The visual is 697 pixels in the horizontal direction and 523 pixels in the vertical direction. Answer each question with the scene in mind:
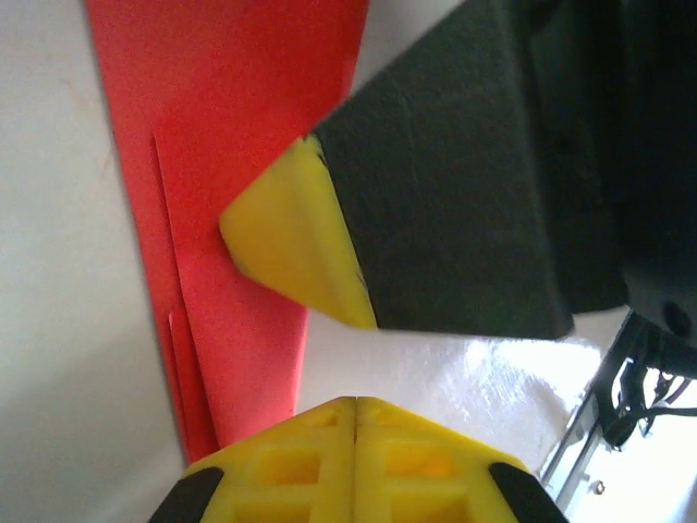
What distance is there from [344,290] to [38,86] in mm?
67

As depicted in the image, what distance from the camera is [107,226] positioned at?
86 mm

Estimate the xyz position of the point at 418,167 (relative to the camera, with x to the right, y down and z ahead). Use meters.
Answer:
(0.011, -0.015, 0.066)

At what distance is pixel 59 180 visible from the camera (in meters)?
0.080

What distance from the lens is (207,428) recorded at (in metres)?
0.104

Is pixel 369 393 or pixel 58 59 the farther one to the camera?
pixel 369 393

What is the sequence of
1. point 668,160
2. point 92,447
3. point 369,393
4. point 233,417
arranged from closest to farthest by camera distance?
1. point 668,160
2. point 92,447
3. point 233,417
4. point 369,393

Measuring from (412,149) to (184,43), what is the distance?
0.199 ft

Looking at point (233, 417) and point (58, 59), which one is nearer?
point (58, 59)

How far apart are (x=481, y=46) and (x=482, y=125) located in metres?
0.011

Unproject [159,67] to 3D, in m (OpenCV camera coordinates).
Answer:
(-0.040, -0.041, 0.089)

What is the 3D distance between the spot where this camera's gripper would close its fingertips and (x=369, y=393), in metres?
0.048

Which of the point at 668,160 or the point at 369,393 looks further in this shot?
the point at 369,393

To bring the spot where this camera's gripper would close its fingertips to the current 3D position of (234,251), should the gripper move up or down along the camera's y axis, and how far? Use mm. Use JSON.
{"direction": "up", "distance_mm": 37}

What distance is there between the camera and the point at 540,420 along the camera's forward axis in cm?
22.7

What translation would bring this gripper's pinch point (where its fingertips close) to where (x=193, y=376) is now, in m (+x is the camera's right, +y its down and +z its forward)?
(-0.038, -0.008, 0.007)

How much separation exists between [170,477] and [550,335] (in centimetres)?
8.9

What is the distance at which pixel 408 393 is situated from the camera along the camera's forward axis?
0.502ft

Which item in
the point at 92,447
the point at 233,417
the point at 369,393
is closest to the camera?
the point at 92,447

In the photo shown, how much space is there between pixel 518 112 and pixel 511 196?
1.2 centimetres

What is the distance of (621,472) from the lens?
0.325 m

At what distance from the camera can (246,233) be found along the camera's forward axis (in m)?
0.089

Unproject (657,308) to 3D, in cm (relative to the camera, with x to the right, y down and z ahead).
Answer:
(5.5, 0.9, 7.5)

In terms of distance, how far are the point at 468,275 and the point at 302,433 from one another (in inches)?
1.55

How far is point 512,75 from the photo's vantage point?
2.38 inches

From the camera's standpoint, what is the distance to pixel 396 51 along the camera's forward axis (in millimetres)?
133

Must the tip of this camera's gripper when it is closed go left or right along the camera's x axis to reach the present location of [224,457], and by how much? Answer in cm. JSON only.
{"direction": "left", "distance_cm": 2.1}
